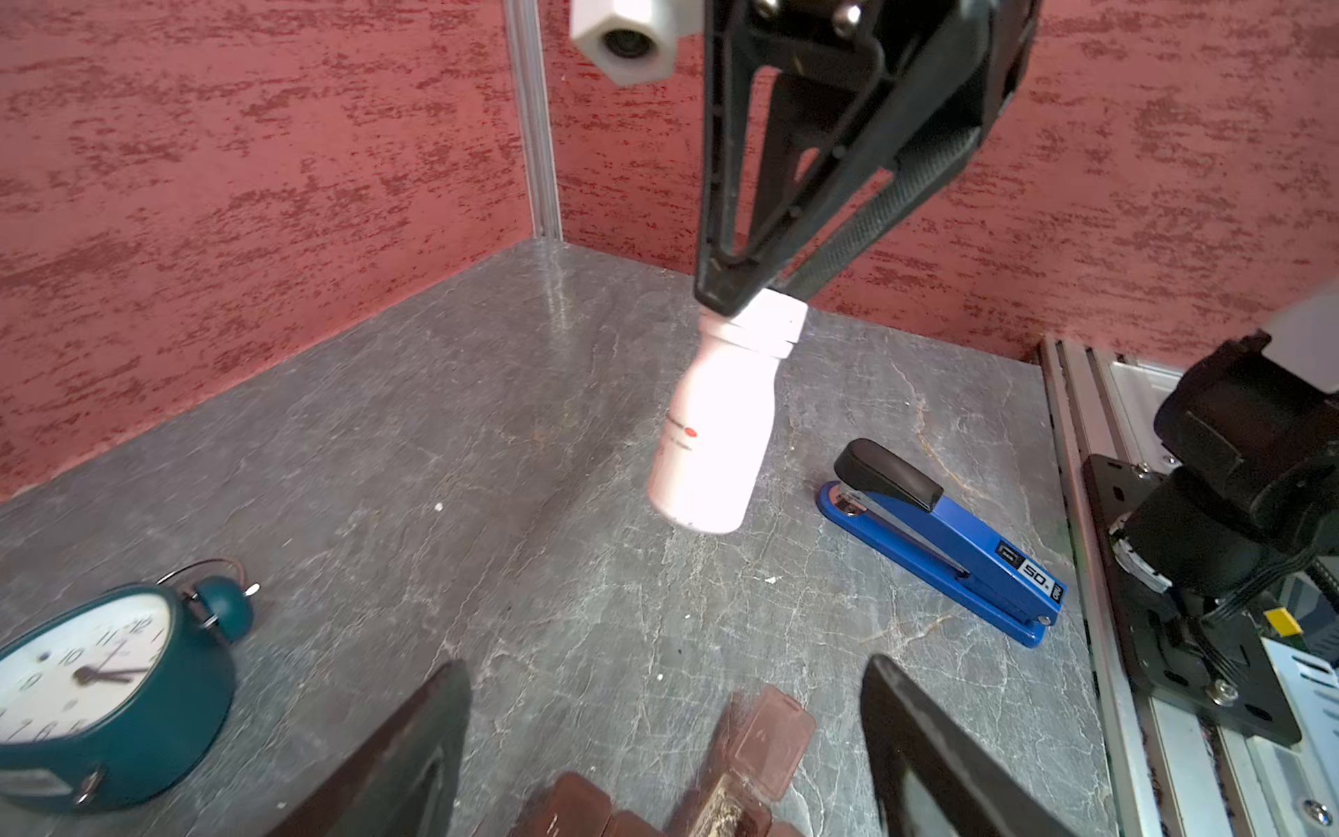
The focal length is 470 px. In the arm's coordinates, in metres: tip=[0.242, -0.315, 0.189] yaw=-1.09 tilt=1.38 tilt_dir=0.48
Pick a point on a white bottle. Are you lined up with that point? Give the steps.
White bottle: at (722, 408)
Spot straight below the gripper: below the image
Error right in the image ≈ 0.018 m
Error up in the image ≈ 0.069 m
Image right, in the arm's axes = (cos(yaw), sin(yaw)) = (cos(-1.09), sin(-1.09)) = (0.462, -0.887)
Image up, in the arm's axes = (-sin(yaw), cos(yaw)) = (0.887, 0.462)
Move = error right * image right + error up * image up = 0.018 * (0.462, -0.887) + 0.069 * (0.887, 0.462) = (0.070, 0.016) m
New position = tip + move = (0.242, -0.315) + (0.070, 0.016) = (0.312, -0.299) m
Distance to move = sqrt(0.070^2 + 0.016^2) = 0.072 m
Lined up (within 0.02 m)? 0.072 >= 0.02, so no
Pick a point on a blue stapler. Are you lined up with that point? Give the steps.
Blue stapler: at (886, 501)
Spot straight below the gripper: below the image
Error right in the image ≈ 0.154 m
Error up in the image ≈ 0.174 m
Image right, in the arm's axes = (cos(yaw), sin(yaw)) = (cos(-1.09), sin(-1.09)) = (0.462, -0.887)
Image up, in the arm's axes = (-sin(yaw), cos(yaw)) = (0.887, 0.462)
Move = error right * image right + error up * image up = 0.154 * (0.462, -0.887) + 0.174 * (0.887, 0.462) = (0.225, -0.056) m
New position = tip + move = (0.242, -0.315) + (0.225, -0.056) = (0.467, -0.371) m
Distance to move = sqrt(0.225^2 + (-0.056)^2) = 0.232 m
Lined up (within 0.02 m)? 0.232 >= 0.02, so no
